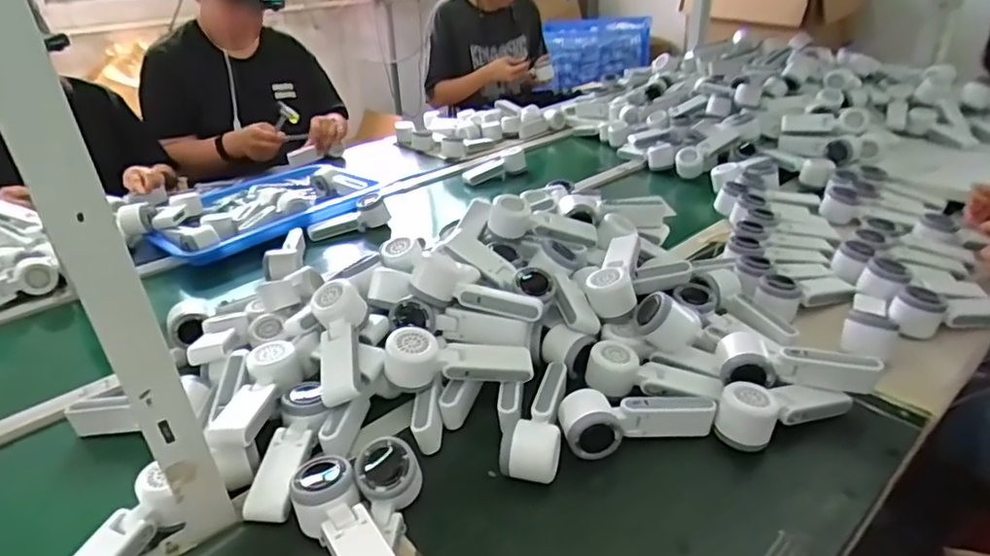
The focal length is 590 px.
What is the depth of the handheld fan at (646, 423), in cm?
64.7
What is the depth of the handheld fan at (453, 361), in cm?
68.1
